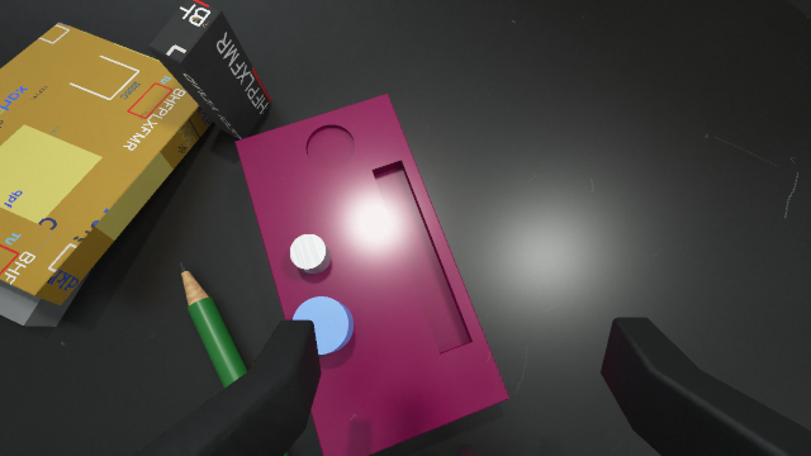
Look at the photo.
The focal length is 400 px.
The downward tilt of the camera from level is 75°.
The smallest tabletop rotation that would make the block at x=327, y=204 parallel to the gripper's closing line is 70°.
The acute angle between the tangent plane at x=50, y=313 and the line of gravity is 0°.
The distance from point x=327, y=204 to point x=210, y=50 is 4 inches.
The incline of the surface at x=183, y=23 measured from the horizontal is 0°.
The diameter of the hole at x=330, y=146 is 1 inch.
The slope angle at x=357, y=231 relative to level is 0°.
